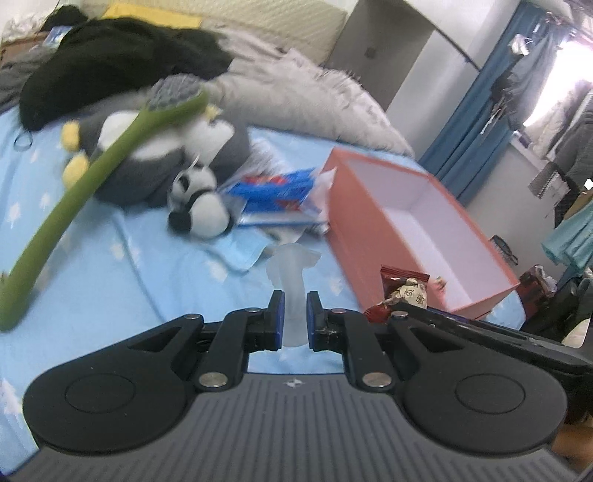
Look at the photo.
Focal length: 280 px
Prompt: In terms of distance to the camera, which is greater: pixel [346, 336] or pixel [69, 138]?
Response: pixel [69, 138]

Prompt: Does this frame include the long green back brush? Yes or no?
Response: yes

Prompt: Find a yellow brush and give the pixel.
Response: not found

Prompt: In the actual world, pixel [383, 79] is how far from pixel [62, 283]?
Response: 2274 millimeters

